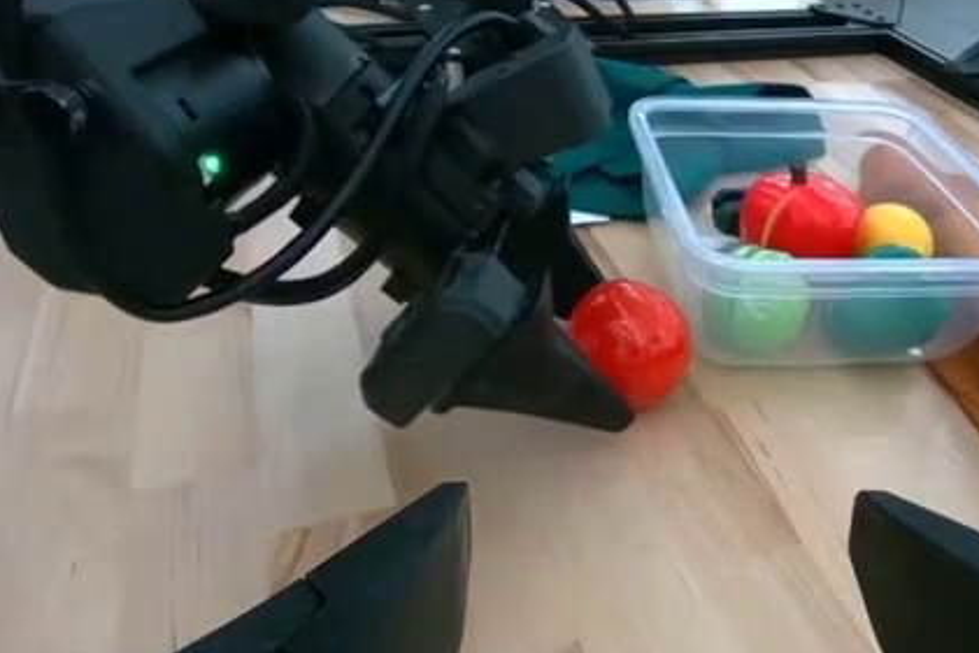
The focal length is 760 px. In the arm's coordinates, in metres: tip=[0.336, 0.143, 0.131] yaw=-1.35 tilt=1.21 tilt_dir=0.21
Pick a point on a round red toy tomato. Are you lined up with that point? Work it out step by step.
Round red toy tomato: pixel (629, 326)
Going straight down, the gripper lands: below the picture
Offset right in the picture ≈ 0.009 m
Offset up in the picture ≈ 0.183 m
Picture right, in the arm's axes = (cos(yaw), sin(yaw)) = (cos(-1.35), sin(-1.35)) = (0.219, -0.976)
Picture up, in the arm's axes = (-sin(yaw), cos(yaw)) = (0.976, 0.219)
Move = offset right × picture right + offset up × picture up = 0.009 × (0.219, -0.976) + 0.183 × (0.976, 0.219) = (0.181, 0.031) m
New position = tip + move = (0.336, 0.143) + (0.181, 0.031) = (0.517, 0.174) m
Distance to move = √(0.181² + 0.031²) = 0.184 m
Lined up (within 0.02 m)? 0.184 ≥ 0.02, so no
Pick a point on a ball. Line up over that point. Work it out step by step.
Ball: pixel (894, 224)
Going straight down, the gripper lands: below the picture
Offset right in the picture ≈ 0.147 m
Offset up in the picture ≈ 0.272 m
Picture right, in the arm's axes = (cos(yaw), sin(yaw)) = (cos(-1.35), sin(-1.35)) = (0.219, -0.976)
Picture up, in the arm's axes = (-sin(yaw), cos(yaw)) = (0.976, 0.219)
Move = offset right × picture right + offset up × picture up = 0.147 × (0.219, -0.976) + 0.272 × (0.976, 0.219) = (0.298, -0.084) m
New position = tip + move = (0.336, 0.143) + (0.298, -0.084) = (0.634, 0.059) m
Distance to move = √(0.298² + (-0.084)²) = 0.310 m
Lined up before moving (within 0.02 m)? 0.310 ≥ 0.02, so no
